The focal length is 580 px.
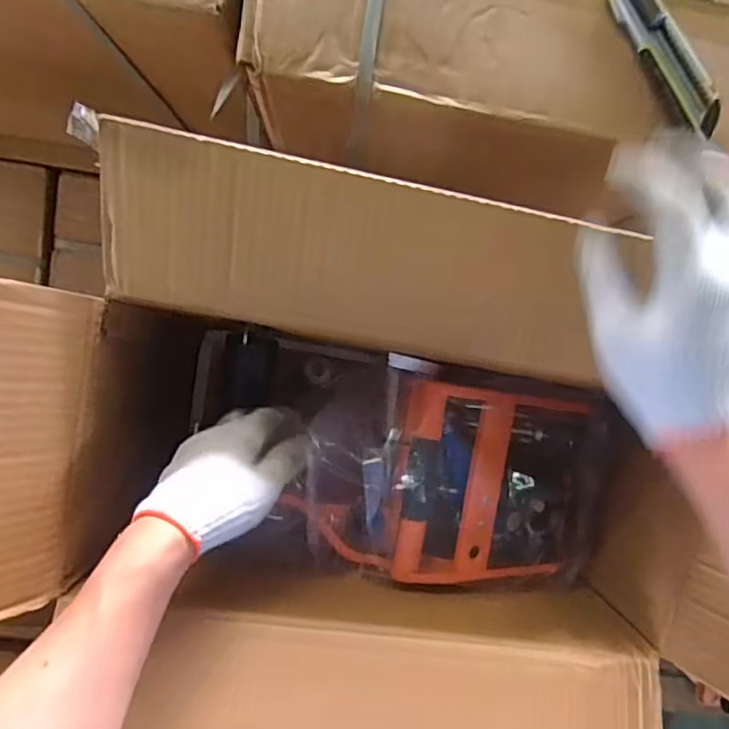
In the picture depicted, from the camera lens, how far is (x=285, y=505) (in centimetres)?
53.1

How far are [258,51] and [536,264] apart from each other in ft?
0.845

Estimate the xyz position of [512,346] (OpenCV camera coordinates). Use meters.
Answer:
(0.119, -0.012, 0.454)

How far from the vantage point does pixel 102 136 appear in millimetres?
412

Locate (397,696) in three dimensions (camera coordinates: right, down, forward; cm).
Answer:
(3.0, 28.8, 47.8)

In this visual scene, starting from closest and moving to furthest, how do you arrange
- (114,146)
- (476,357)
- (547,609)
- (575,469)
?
(114,146) → (476,357) → (547,609) → (575,469)

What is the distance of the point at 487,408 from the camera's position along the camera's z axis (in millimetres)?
545

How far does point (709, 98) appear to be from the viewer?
0.453m

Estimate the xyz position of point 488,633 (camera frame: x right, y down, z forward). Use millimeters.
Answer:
(114, 245, 498)

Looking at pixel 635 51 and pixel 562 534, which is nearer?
pixel 635 51

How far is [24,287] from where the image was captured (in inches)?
15.68

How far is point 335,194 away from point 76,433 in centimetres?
25.8

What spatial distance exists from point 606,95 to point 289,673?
538mm

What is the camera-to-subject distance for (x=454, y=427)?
0.625 metres

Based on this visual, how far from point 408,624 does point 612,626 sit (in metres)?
0.198

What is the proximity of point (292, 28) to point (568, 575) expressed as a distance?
56.9cm

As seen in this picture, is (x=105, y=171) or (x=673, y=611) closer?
(x=105, y=171)

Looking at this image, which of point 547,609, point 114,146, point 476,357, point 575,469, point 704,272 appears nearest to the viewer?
point 704,272

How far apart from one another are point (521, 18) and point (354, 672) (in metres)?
0.553

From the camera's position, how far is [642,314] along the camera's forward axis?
1.023 feet

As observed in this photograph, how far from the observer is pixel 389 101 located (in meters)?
0.473

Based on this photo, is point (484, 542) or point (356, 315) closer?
point (356, 315)

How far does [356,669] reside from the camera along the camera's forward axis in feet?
1.609
